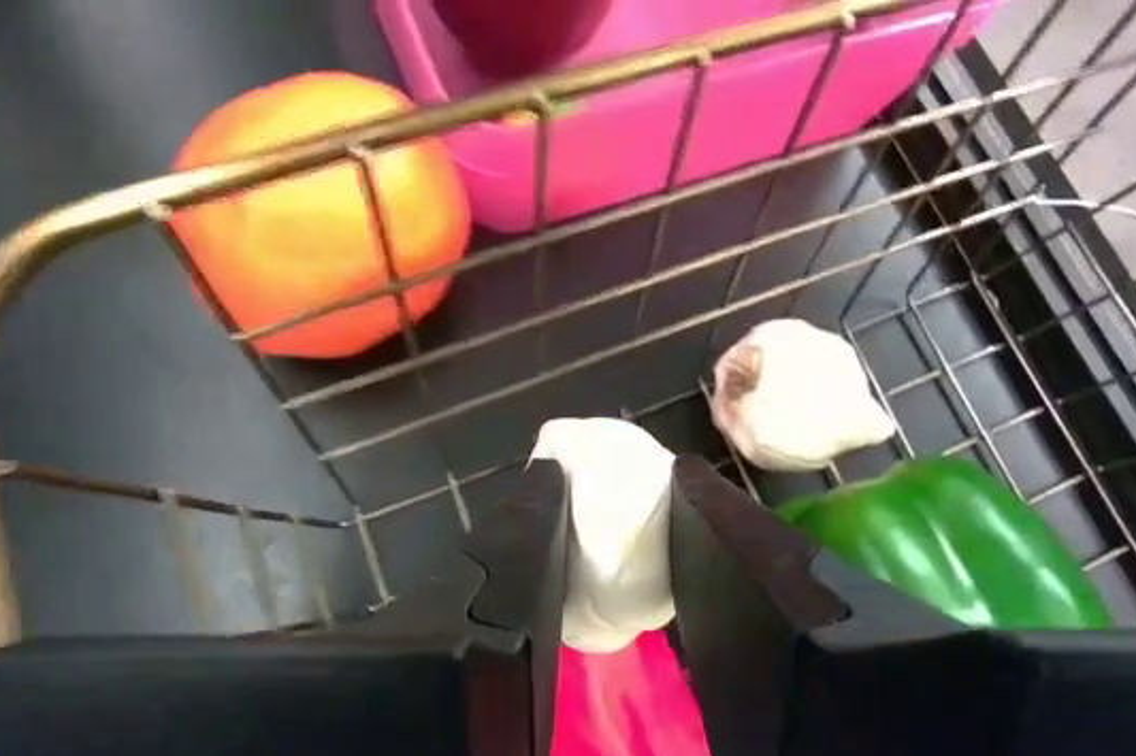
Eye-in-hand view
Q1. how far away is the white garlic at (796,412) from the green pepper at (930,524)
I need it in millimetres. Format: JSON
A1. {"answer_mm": 48}

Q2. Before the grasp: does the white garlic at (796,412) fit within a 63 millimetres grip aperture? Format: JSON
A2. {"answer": true}

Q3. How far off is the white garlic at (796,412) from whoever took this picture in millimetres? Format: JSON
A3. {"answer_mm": 190}

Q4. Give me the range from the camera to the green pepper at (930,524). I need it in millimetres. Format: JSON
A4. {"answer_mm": 152}

